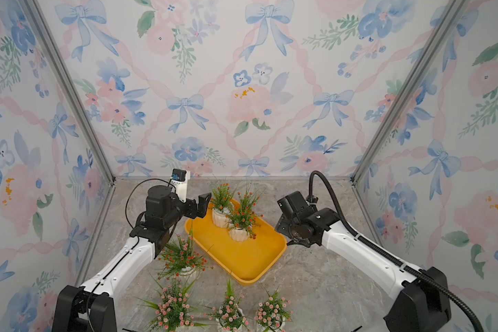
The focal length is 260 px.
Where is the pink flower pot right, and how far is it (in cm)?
(270, 317), 69.1 cm
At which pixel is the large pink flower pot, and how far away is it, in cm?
(174, 311), 69.3 cm
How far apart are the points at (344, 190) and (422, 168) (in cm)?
34.0
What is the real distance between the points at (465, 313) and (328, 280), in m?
0.535
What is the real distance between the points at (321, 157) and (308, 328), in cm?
73.4
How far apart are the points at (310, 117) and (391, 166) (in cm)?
38.4
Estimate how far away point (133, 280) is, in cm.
51.1
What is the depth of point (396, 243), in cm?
99.2
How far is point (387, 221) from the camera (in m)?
1.051
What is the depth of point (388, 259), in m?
0.482
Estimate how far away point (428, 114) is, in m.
0.845
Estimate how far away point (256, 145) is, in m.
1.128
